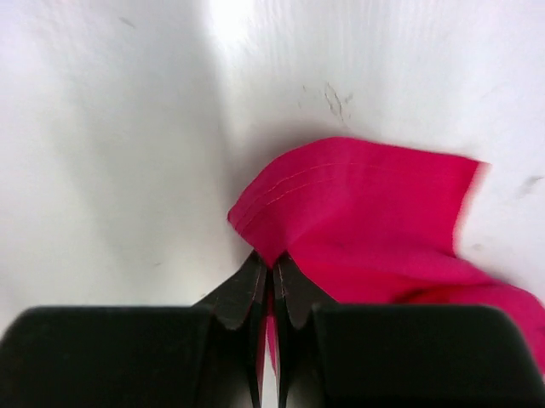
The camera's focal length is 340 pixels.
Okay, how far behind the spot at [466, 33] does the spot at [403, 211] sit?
0.032m.
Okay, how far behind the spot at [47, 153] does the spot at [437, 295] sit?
0.068m.
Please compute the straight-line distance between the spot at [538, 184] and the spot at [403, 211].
0.116m.
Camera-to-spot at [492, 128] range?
0.198m.
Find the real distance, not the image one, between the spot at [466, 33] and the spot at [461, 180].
0.083m.
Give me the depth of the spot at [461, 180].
0.202m.
